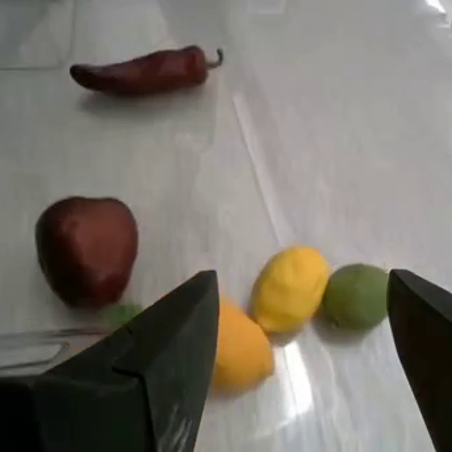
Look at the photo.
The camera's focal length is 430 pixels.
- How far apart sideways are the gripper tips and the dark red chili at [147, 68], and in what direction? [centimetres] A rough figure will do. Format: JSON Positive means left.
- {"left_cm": 13}
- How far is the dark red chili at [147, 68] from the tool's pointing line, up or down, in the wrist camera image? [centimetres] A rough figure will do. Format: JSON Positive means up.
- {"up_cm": 5}
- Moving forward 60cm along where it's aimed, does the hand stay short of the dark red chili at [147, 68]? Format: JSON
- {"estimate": false}
